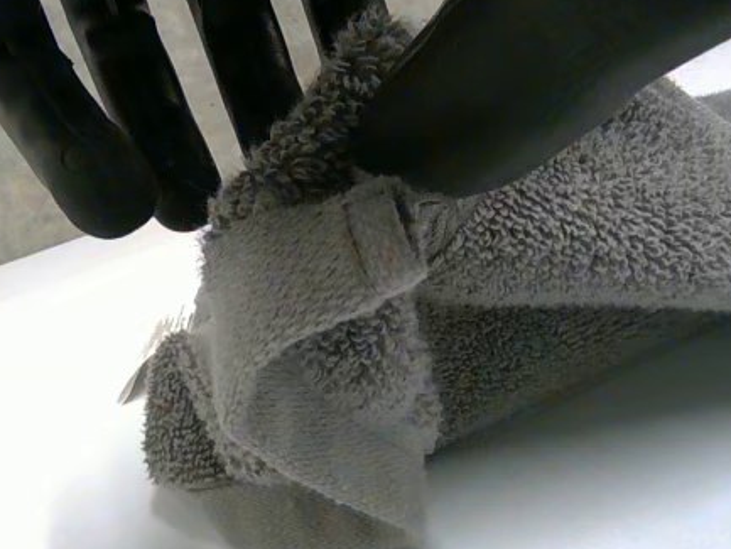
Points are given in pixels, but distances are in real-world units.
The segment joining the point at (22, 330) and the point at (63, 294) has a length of 5.8 cm.
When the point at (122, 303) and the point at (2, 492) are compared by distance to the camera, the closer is the point at (2, 492).
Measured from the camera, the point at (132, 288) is 46.4 cm away.
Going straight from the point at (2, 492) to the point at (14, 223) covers 44.8 cm.
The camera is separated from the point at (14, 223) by 62.9 cm.
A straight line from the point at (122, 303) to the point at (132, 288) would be 2.5 cm long.
